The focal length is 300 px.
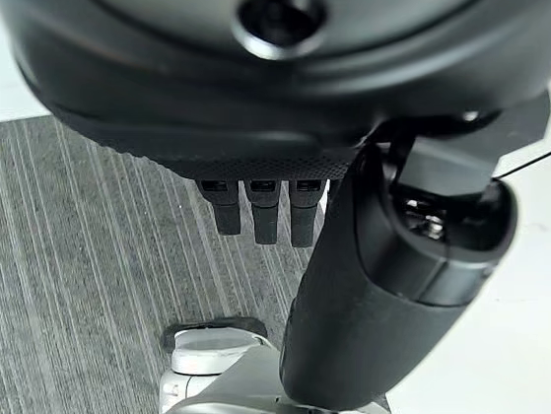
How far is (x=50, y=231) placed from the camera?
56.1 cm

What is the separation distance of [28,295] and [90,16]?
2.157ft

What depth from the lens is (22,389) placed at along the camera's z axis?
0.495m

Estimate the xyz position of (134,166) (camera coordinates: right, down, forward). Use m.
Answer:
(-0.281, -0.080, 0.618)

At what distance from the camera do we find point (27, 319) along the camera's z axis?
521mm

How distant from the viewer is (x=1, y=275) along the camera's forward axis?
530 mm

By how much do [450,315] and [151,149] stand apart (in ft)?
0.235

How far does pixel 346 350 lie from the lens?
0.226 ft

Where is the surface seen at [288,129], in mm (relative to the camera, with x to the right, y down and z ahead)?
(2, -14, 57)

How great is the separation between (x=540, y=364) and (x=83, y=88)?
16.01 inches

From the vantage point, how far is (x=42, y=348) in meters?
0.514

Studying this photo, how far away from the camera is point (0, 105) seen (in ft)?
1.849

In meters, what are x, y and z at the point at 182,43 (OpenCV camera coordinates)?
(-0.014, -0.024, 0.047)

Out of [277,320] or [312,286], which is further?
[277,320]

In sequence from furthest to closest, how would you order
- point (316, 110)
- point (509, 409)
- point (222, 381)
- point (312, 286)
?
point (509, 409) > point (222, 381) > point (312, 286) > point (316, 110)

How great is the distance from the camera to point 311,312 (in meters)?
0.075

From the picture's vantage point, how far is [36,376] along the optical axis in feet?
1.650

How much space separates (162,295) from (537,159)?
582mm

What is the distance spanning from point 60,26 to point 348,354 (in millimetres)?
82

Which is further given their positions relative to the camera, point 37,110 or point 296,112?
point 37,110

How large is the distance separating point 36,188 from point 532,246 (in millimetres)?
748

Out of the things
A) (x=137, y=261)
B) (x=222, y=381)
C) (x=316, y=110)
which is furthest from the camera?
(x=137, y=261)

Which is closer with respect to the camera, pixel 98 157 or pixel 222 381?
pixel 222 381
